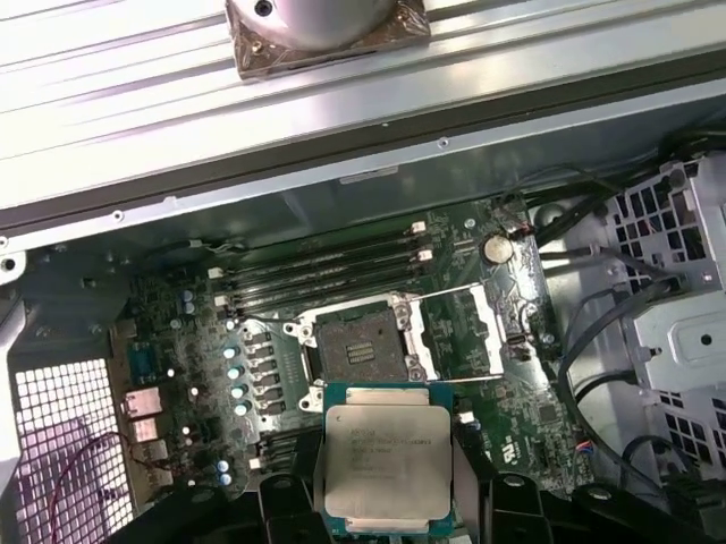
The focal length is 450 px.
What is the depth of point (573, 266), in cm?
34.2
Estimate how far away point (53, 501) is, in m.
0.226
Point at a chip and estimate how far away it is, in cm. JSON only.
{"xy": [361, 350], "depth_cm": 32.4}
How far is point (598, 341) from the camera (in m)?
0.337
